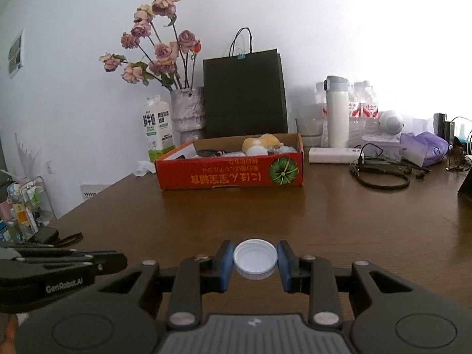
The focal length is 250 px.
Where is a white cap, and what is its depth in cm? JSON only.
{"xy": [255, 258], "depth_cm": 12.3}
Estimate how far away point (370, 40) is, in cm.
64.1
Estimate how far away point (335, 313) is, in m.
0.058
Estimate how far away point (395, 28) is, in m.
0.598
